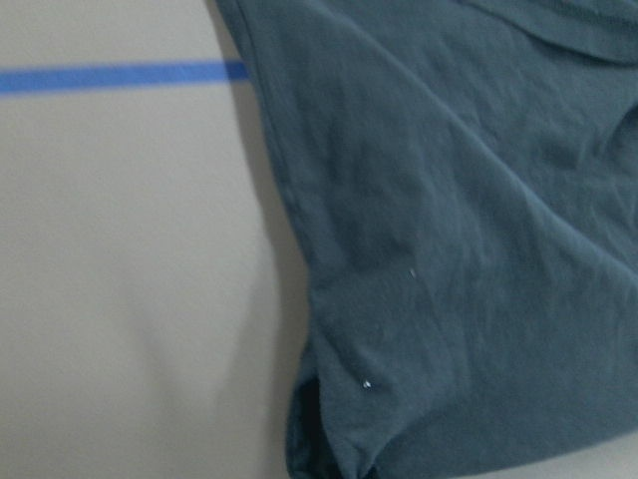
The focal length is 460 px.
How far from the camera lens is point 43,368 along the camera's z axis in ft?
0.522

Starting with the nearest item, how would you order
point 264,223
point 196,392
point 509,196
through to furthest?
point 196,392
point 264,223
point 509,196

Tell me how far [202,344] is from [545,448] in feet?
0.540

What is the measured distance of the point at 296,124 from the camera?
0.672ft

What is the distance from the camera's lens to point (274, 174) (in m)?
0.201

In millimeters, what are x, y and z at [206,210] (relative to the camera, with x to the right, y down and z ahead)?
(-46, -13, 189)

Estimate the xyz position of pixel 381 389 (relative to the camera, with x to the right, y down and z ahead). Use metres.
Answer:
(0.025, 0.060, 0.188)

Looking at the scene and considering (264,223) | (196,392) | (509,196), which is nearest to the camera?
(196,392)

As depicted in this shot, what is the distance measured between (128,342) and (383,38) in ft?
0.584

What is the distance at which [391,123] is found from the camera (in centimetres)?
21.0

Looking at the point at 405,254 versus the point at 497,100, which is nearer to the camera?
the point at 405,254

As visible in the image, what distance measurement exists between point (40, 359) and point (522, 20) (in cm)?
28.6

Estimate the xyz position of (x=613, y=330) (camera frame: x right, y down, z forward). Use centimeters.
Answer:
(15.1, 4.5, 23.7)

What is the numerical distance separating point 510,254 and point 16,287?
0.209 m

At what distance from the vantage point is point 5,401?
15.4cm

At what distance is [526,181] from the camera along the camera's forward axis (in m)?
0.239

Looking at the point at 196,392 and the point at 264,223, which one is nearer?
the point at 196,392

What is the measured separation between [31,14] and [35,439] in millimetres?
159

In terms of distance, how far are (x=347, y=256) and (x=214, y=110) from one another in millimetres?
85

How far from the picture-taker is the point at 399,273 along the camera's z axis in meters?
0.200

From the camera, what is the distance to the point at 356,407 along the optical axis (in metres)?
0.184

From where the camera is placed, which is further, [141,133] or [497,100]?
[497,100]

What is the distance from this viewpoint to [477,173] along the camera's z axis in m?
0.223
